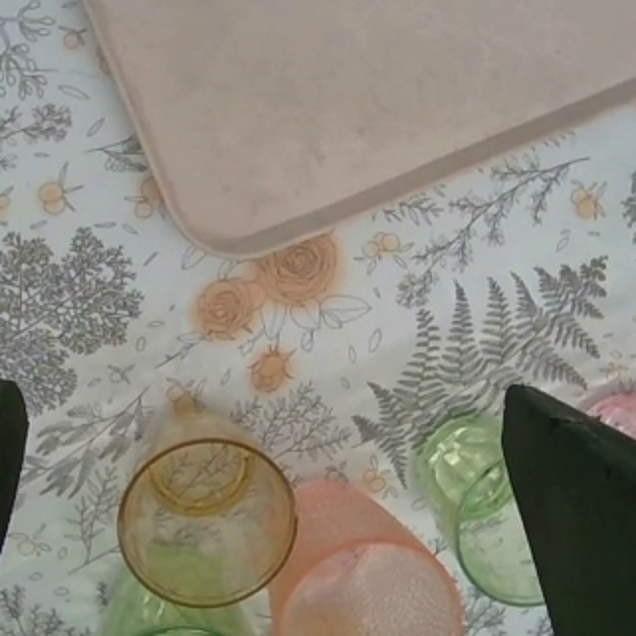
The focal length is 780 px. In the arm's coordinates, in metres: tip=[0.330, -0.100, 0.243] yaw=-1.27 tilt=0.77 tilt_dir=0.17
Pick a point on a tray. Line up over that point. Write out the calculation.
Tray: pixel (343, 12)
Spot straight below the gripper: (206, 287)
Offset right in the picture: about 0.066 m
Offset up in the picture: about 0.130 m
Picture right, in the arm's axes = (cos(yaw), sin(yaw)) = (cos(-1.27), sin(-1.27)) = (0.296, -0.955)
Picture up, in the arm's axes = (-sin(yaw), cos(yaw)) = (0.955, 0.296)
Move = offset right * picture right + offset up * picture up = 0.066 * (0.296, -0.955) + 0.130 * (0.955, 0.296) = (0.144, -0.025) m
Goal = tip + move = (0.330, -0.100) + (0.144, -0.025) = (0.474, -0.125) m
Distance to move = sqrt(0.144^2 + (-0.025)^2) = 0.146 m
Lined up already (within 0.02 m)? 0.146 >= 0.02, so no
